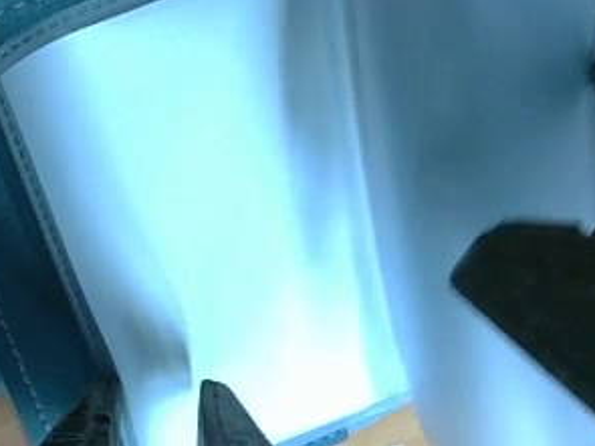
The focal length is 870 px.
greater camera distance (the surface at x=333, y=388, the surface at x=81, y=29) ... surface at x=333, y=388
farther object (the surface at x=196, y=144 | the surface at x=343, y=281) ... surface at x=343, y=281
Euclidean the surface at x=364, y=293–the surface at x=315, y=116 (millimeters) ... 35
